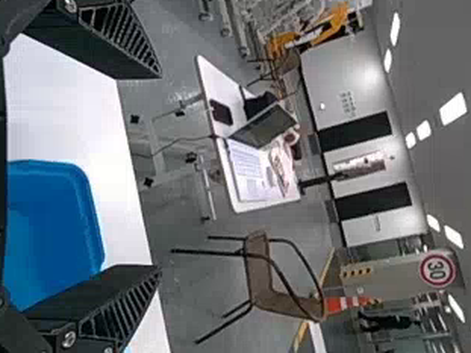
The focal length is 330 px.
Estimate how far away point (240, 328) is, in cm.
244.8
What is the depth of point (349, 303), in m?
4.533
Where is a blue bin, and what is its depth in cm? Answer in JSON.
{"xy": [55, 256], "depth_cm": 38.1}
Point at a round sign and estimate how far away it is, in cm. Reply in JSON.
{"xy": [436, 265], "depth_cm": 440.0}
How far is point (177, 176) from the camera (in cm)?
129.5
